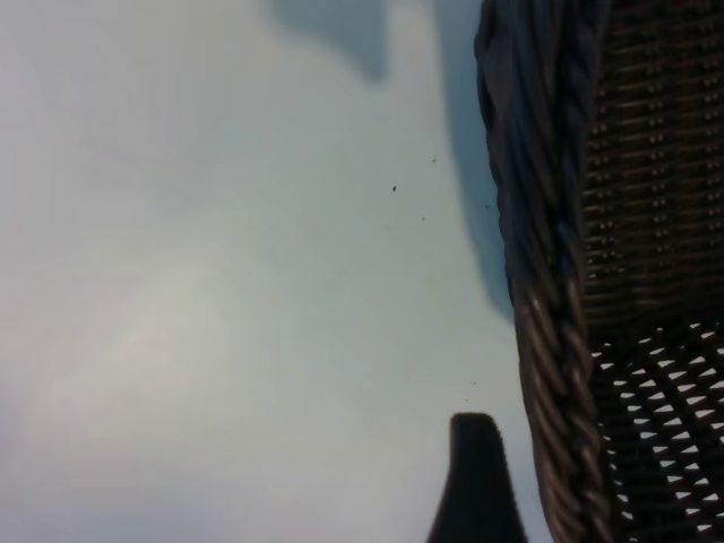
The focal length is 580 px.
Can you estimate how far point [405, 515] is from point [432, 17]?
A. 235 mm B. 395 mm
A
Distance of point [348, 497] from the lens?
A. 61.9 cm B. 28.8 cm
B
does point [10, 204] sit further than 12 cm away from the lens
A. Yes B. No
A
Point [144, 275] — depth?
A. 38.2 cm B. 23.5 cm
B
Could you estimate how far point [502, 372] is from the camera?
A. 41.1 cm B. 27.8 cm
B
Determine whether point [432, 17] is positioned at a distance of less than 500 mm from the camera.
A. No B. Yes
B
